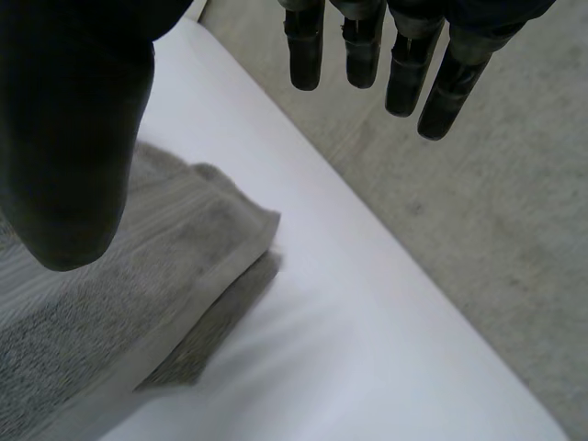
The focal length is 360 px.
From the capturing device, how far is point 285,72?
0.849 m

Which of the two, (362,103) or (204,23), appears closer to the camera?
(362,103)

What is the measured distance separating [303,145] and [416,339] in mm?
450

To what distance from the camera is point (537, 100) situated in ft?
1.839

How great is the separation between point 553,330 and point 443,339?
184mm

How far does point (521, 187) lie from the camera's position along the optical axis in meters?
0.584

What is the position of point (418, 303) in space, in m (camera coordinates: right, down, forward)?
(0.211, 0.142, 0.596)

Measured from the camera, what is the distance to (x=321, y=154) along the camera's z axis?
2.648ft

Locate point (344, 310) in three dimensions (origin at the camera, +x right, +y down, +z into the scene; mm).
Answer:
(71, 122, 473)

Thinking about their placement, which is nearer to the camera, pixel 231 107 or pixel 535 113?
pixel 535 113

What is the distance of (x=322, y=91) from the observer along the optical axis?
791mm

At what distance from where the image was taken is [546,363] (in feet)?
1.920

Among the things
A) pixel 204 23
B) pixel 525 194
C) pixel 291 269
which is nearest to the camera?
pixel 291 269

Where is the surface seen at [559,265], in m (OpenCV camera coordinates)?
(0.421, 0.075, 0.563)

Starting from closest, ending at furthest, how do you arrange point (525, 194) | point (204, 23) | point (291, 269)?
1. point (291, 269)
2. point (525, 194)
3. point (204, 23)

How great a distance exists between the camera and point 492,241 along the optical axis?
2.025 feet

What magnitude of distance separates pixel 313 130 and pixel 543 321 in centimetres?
56.2

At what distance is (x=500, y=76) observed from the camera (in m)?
0.588

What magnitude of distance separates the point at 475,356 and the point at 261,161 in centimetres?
47.9

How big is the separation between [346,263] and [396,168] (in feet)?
0.839

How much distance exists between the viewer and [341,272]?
0.530 metres

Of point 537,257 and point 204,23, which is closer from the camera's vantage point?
point 537,257

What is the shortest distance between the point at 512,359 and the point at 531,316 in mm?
85
